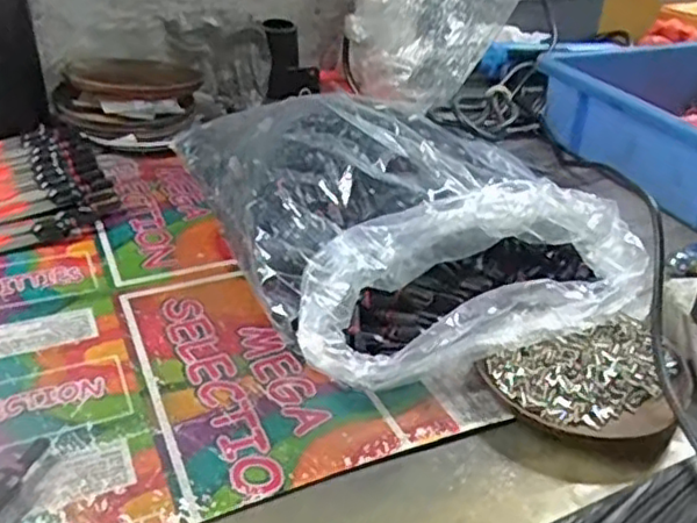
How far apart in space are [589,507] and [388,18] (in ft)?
1.664

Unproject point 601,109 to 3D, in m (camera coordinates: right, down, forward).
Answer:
(0.213, -0.128, 0.602)

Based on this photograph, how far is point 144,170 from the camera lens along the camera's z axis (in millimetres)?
603

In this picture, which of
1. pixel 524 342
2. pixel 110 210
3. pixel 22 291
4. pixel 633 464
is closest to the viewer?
pixel 633 464

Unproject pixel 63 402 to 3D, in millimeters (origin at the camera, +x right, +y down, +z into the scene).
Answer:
(-144, 71, 376)

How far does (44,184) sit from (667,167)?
467 millimetres

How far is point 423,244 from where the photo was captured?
44.8 centimetres

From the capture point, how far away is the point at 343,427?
367 millimetres

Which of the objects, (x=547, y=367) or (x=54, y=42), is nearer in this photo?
(x=547, y=367)

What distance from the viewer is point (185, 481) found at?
33.6 centimetres

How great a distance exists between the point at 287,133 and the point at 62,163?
0.174 meters

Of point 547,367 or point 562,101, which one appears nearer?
point 547,367

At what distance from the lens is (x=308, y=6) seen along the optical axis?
0.760m

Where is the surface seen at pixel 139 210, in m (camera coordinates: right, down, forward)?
(-0.153, -0.037, 0.543)

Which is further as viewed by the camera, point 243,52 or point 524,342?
point 243,52

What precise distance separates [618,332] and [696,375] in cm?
4.8

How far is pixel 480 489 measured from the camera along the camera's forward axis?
34.0 cm

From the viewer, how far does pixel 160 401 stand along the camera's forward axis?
37.8 cm

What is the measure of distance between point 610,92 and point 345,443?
1.281ft

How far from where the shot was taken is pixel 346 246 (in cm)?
41.1

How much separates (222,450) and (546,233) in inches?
10.04

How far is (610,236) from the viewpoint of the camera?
44.8 centimetres

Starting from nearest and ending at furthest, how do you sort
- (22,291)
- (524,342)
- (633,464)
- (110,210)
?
(633,464), (524,342), (22,291), (110,210)
